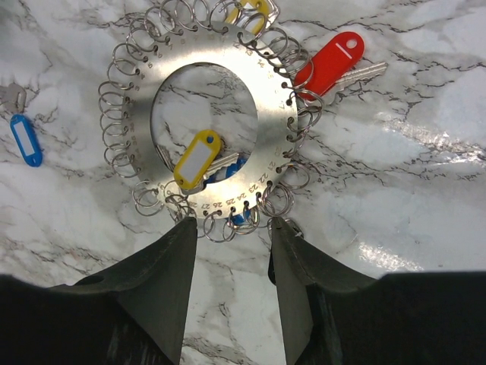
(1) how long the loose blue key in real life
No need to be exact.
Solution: 5 cm.
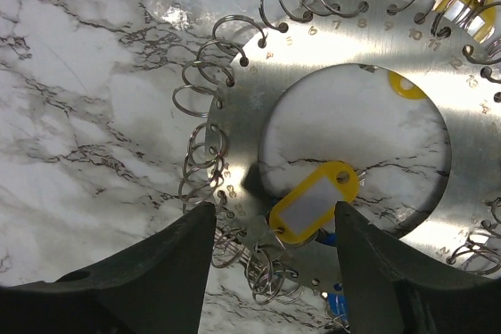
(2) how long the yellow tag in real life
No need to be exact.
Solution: 5 cm.
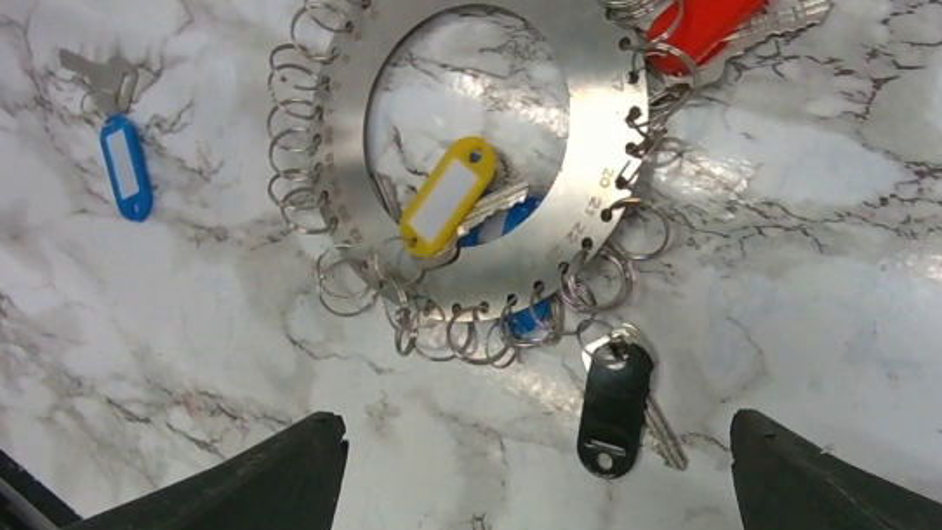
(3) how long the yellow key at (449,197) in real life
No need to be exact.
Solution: 5 cm.
